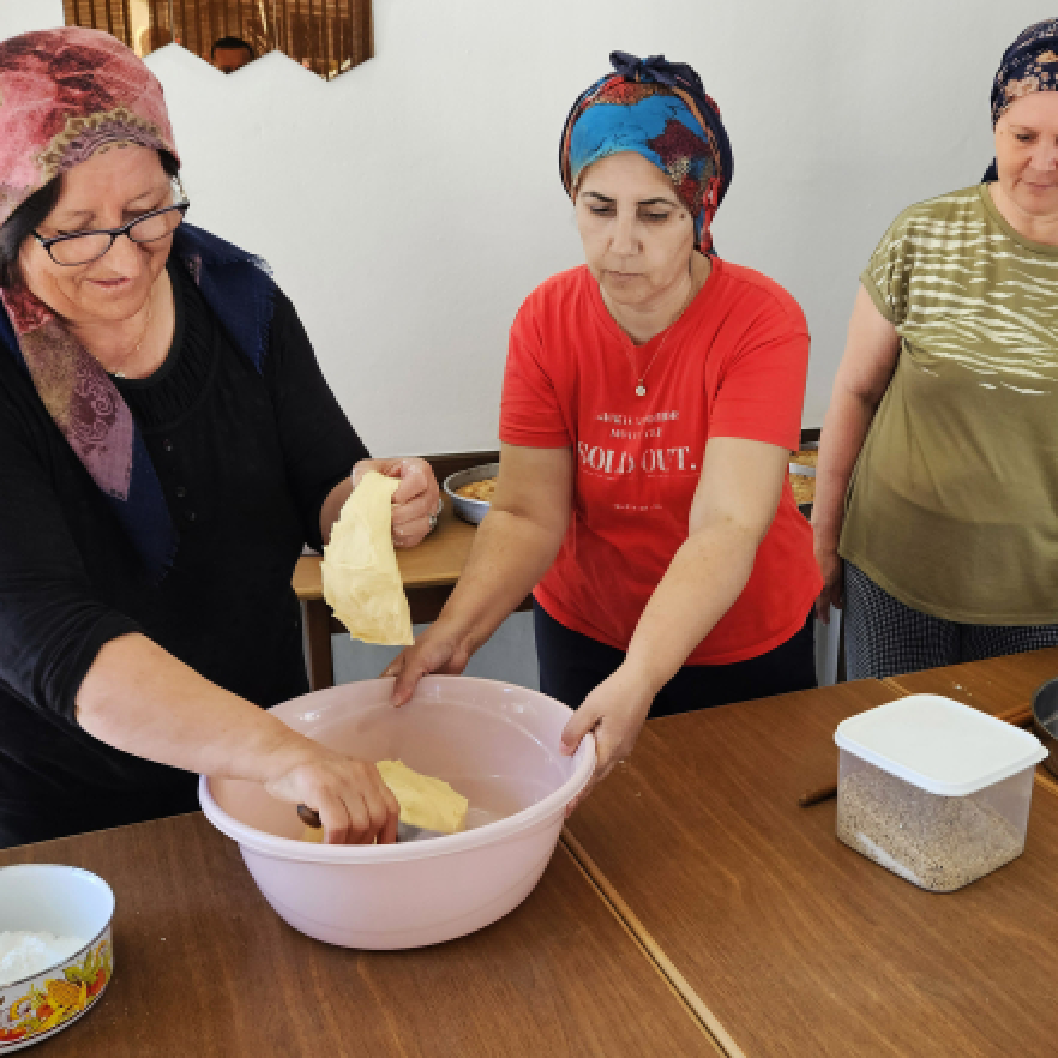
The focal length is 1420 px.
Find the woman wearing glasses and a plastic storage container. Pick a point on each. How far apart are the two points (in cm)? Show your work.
Woman wearing glasses: at (111, 476), depth ≈ 147.1 cm
Plastic storage container: at (934, 790), depth ≈ 136.0 cm
Gap in the image plane ≈ 88.3 cm
Depth gap = 147.1 − 136.0 = 11.1 cm
Straight-line distance = √(gap in the image plane² + depth gap²) = √(88.3² + 11.1²) = 89.0 cm
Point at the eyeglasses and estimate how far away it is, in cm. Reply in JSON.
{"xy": [106, 238], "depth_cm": 137.1}
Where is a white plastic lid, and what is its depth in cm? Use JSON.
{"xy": [939, 744], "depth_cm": 143.0}
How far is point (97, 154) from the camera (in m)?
1.342
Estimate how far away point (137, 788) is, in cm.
164.1
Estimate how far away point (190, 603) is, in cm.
159.2
